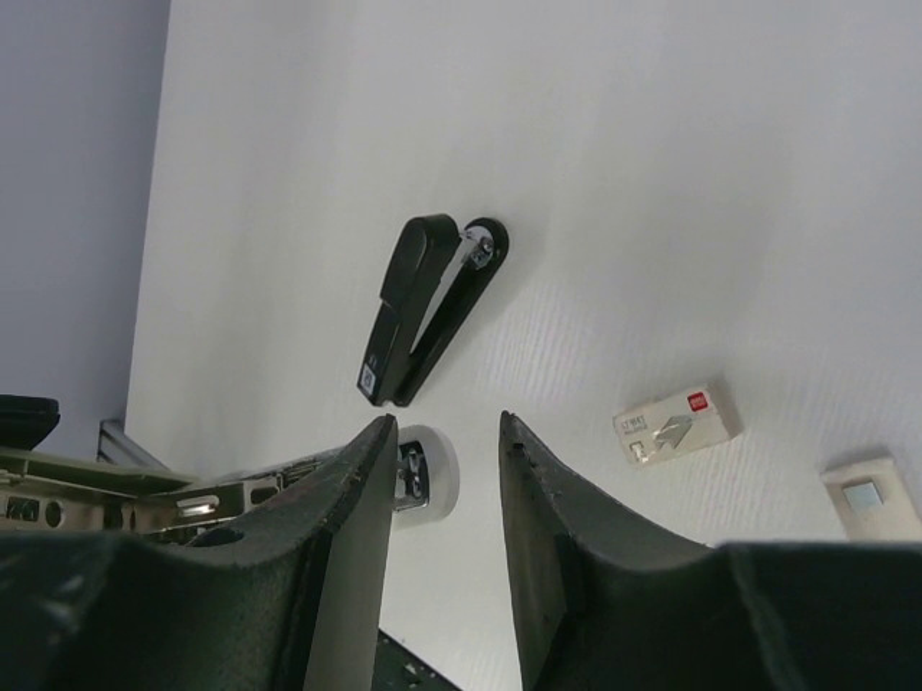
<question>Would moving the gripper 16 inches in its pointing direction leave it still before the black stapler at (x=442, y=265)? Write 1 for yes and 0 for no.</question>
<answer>0</answer>
